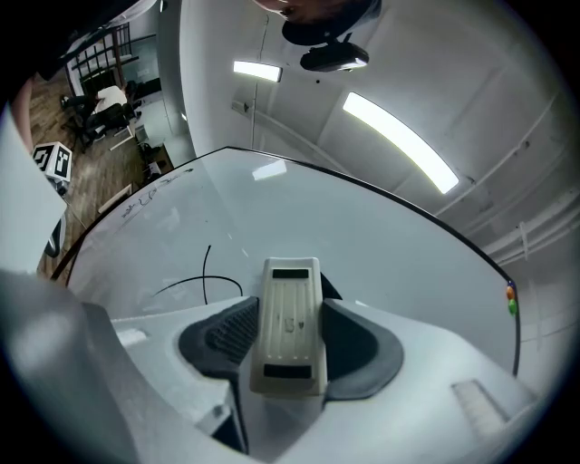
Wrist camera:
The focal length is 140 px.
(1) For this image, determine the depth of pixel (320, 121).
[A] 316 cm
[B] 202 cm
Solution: B
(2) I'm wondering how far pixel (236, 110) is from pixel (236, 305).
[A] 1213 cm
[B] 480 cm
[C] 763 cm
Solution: B
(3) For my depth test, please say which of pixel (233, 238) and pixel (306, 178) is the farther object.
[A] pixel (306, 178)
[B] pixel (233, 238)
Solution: A
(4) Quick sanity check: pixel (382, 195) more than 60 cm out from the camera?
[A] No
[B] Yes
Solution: A
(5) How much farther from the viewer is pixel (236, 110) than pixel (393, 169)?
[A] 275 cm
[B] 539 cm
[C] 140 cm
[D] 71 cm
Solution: C
